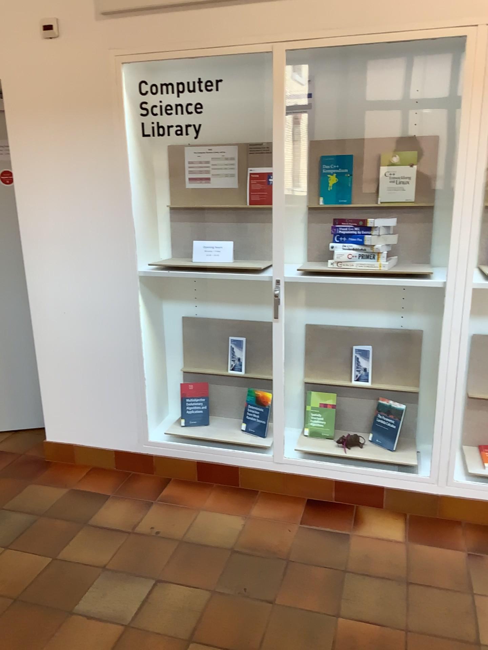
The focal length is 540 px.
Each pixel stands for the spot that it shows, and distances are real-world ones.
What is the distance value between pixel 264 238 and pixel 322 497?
137 centimetres

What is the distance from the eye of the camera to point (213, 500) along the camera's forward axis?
277 centimetres

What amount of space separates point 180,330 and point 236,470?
2.84 ft

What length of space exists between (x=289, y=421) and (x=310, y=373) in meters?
0.30

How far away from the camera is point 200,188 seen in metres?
2.92

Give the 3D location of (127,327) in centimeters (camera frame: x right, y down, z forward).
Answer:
(-61, 5, 285)

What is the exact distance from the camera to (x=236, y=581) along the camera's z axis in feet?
7.21

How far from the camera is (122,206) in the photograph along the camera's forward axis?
8.79 ft

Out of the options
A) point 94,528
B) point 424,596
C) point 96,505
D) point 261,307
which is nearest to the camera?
point 424,596

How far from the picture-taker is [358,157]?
266 cm

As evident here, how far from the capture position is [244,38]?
231 cm

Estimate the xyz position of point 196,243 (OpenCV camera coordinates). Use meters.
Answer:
(-0.26, -0.40, 2.92)

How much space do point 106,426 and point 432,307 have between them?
189 centimetres

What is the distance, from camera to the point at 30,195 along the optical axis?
2809 millimetres

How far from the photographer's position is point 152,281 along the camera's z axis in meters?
3.06

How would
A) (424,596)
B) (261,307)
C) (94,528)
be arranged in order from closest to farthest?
(424,596) → (94,528) → (261,307)

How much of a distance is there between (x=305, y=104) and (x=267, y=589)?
2153 millimetres

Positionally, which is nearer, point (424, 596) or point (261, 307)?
point (424, 596)

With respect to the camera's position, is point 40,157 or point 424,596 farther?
point 40,157

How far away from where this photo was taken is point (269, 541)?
2.45 meters

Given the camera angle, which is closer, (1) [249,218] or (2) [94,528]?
(2) [94,528]

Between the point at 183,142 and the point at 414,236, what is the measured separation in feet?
4.30

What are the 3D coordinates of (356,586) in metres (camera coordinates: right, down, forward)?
(0.45, 1.08, 2.17)
